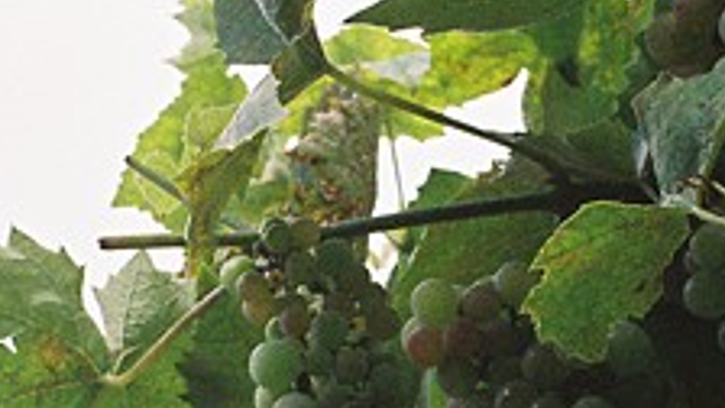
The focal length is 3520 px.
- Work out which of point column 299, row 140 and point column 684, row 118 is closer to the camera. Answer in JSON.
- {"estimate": "point column 684, row 118"}
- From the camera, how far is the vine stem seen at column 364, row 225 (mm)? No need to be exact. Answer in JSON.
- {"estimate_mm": 964}
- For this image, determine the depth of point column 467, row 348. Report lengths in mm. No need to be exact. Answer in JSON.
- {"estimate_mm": 960}
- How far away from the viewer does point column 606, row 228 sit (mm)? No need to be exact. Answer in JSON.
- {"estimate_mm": 849}
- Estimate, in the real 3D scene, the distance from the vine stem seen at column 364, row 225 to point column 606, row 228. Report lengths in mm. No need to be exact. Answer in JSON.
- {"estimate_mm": 134}
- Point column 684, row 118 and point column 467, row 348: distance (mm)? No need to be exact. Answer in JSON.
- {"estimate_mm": 125}
